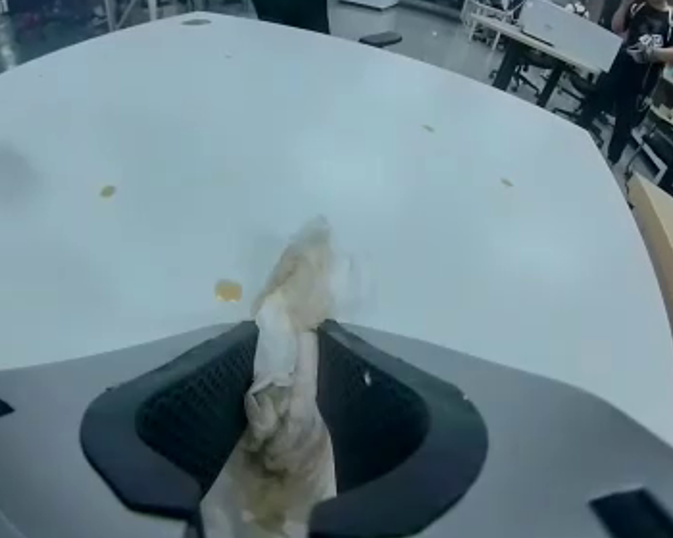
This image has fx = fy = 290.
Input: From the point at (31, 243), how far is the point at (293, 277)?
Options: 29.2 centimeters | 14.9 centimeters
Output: 14.9 centimeters
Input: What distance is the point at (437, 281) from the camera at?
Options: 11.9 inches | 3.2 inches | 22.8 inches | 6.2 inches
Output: 6.2 inches
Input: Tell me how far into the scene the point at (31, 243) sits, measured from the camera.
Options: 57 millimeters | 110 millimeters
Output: 110 millimeters
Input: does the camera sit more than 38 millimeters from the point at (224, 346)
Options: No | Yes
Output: Yes
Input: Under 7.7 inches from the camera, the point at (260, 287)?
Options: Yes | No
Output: Yes
